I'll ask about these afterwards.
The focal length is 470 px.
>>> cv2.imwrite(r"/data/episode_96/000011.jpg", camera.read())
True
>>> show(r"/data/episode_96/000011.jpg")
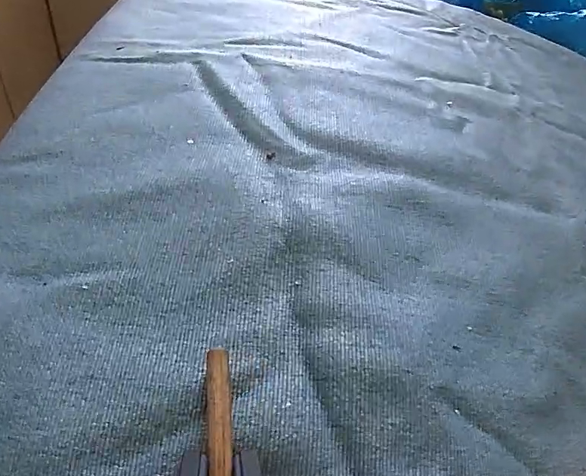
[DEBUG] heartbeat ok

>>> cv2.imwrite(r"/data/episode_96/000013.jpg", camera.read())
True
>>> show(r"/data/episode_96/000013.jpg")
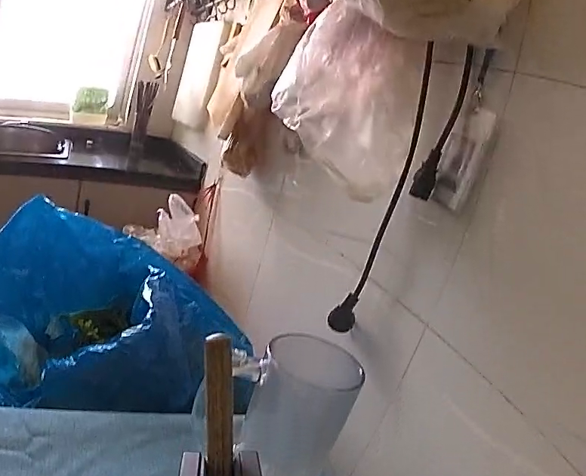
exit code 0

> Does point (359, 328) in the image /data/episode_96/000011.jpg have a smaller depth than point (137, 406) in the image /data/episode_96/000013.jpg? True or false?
true
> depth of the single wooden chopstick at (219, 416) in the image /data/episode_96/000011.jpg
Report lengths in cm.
11.9 cm
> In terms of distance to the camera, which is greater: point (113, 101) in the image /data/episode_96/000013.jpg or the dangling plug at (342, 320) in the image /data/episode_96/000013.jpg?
point (113, 101) in the image /data/episode_96/000013.jpg
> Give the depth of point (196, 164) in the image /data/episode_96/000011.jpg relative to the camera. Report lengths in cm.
19.8 cm
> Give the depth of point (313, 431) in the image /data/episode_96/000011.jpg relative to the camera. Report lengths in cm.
12.7 cm
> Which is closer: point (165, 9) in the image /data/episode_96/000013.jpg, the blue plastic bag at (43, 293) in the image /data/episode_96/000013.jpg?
the blue plastic bag at (43, 293) in the image /data/episode_96/000013.jpg
